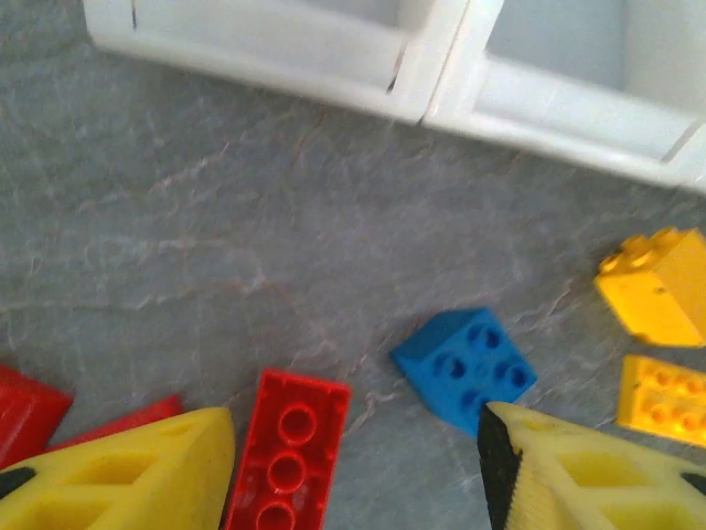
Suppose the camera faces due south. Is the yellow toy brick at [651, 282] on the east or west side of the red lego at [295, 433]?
west
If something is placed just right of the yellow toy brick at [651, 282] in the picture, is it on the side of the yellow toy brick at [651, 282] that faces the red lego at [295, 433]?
no
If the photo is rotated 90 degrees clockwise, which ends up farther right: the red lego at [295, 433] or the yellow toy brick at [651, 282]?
the yellow toy brick
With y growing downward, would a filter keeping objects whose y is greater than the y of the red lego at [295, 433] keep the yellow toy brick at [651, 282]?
no
